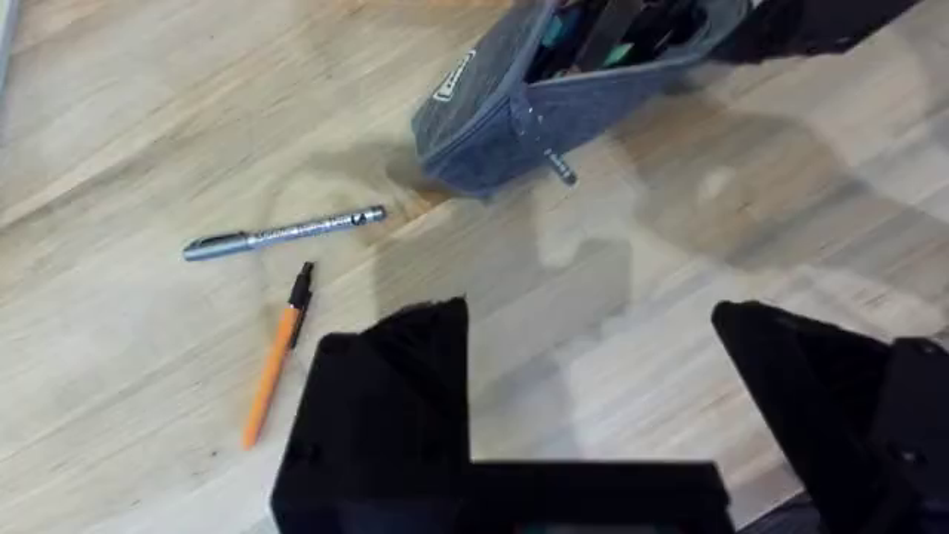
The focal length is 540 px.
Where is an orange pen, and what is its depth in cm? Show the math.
Location: (291, 319)
Edges: (246, 449), (312, 263)
Size in the image = √((312 − 246)² + (449 − 263)²) = 197 px
Physical size ≈ 14.6 cm
Distance from the camera = focal length × physical size / size in the image = 540 × 14.6 / 197 = 40.0 cm
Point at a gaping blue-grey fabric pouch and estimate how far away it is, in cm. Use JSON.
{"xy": [496, 123], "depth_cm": 31.6}
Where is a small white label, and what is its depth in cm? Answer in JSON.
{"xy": [442, 95], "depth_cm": 35.7}
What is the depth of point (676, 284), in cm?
42.4
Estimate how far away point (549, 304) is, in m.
0.416
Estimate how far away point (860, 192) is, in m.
0.431
